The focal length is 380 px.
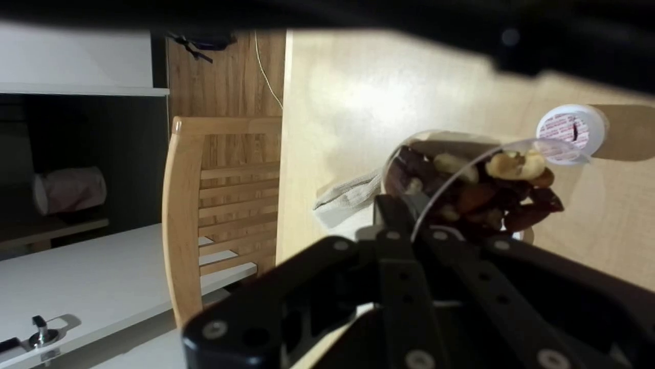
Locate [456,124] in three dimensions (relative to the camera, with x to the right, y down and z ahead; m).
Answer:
(0.154, -0.074, 0.460)

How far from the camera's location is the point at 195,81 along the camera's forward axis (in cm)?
228.8

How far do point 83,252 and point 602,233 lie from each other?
2.487 meters

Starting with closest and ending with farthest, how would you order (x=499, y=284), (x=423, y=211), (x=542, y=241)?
(x=499, y=284) < (x=423, y=211) < (x=542, y=241)

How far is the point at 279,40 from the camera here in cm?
178.4

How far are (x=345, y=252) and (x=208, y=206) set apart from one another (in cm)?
78.3

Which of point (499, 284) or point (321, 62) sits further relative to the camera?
point (321, 62)

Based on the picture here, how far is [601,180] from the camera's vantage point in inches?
14.62

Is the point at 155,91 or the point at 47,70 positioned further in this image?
the point at 155,91

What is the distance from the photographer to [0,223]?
3272 millimetres

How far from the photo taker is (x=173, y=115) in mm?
2540

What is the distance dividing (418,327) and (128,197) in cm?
369.0

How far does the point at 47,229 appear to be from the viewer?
129.95 inches

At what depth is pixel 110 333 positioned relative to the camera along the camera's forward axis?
5.115 ft

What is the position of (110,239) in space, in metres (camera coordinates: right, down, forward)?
(-1.386, 0.343, 2.373)

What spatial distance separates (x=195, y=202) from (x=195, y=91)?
1.716m

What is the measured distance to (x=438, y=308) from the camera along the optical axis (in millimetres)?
96

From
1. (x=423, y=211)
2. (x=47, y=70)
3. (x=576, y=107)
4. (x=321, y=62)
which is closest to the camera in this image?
(x=423, y=211)

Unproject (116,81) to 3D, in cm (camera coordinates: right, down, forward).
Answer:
(-128.8, -62.3, 226.5)

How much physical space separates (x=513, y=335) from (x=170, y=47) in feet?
8.911

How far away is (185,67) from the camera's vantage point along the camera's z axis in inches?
92.10

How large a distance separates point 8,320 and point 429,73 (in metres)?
1.899

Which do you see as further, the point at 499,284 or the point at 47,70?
the point at 47,70
